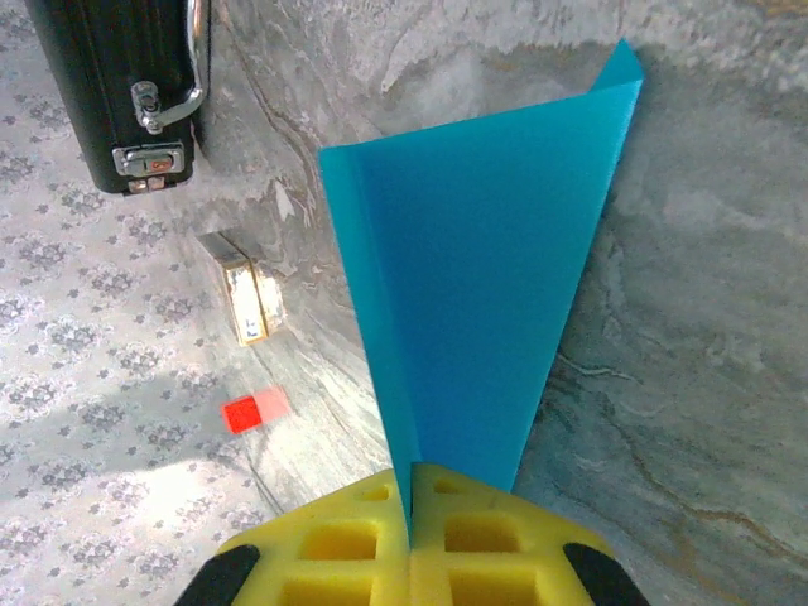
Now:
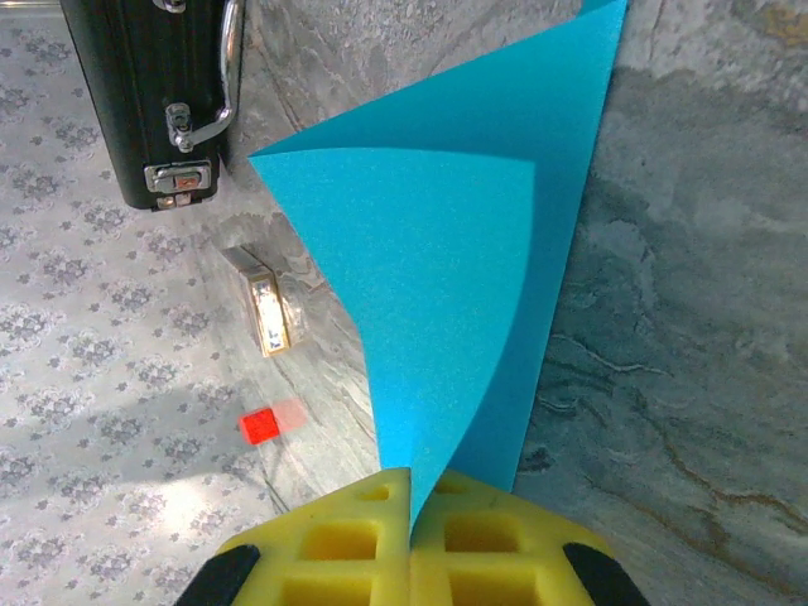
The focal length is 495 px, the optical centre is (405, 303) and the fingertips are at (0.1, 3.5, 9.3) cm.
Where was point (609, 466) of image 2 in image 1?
[576, 472]
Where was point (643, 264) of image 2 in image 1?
[610, 261]
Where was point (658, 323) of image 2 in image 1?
[626, 326]
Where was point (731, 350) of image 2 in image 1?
[702, 357]
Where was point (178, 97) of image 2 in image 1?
[144, 75]
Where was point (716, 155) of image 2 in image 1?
[688, 142]
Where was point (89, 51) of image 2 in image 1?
[44, 22]
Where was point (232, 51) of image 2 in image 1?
[200, 26]
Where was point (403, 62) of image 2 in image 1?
[365, 38]
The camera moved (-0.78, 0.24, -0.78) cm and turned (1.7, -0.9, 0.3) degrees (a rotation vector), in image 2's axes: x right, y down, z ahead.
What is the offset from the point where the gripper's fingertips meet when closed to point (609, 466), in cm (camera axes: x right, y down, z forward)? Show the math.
Match in image 1: (576, 472)
Lens distortion: small
With the camera's turn undone = (576, 472) rotated by (-1.7, 0.9, -0.3) degrees = (588, 489)
Disparity in y = 489 − 466 = 23 px
Pixels from centre = 489 − 303 = 186 px
Depth = (focal length × move down − pixels from centre × move ahead) / disparity = (495 × 0.24 − 186 × (-0.78)) / 23 = (118.8 − (-145.08)) / 23 = 263.88 / 23 = 11.5 cm
Right of the camera = (x − centre x) × depth / focal length = (609 − 405) × 11.5 / 495 = 4.7 cm
Down from the camera = (y − centre y) × depth / focal length = (466 − 303) × 11.5 / 495 = 3.8 cm
Offset = (right, down, depth) − fingertips = (4.7, 3.8, 11.5) − (0.1, 3.5, 9.3) = (4.6, 0.3, 2.2) cm
Between the fingers? no
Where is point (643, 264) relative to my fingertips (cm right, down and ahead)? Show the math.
Match in image 1: (610, 261)
Lens distortion: small
With the camera's turn undone = (610, 261) rotated by (-1.7, 0.9, -0.3) degrees = (619, 274)
Disparity in x = 619 − 643 = -24 px
Pixels from centre = 619 − 405 = 214 px
Depth = (focal length × move right − pixels from centre × move ahead) / disparity = (495 × (-0.78) − 214 × (-0.78)) / (-24) = (-386.1 − (-166.92)) / (-24) = -219.18 / (-24) = 9.1 cm
Right of the camera = (x − centre x) × depth / focal length = (643 − 405) × 9.1 / 495 = 4.4 cm
Down from the camera = (y − centre y) × depth / focal length = (264 − 303) × 9.1 / 495 = -0.7 cm
Offset = (right, down, depth) − fingertips = (4.4, -0.7, 9.1) − (0.1, 3.5, 9.3) = (4.3, -4.2, -0.2) cm
Between the fingers? no
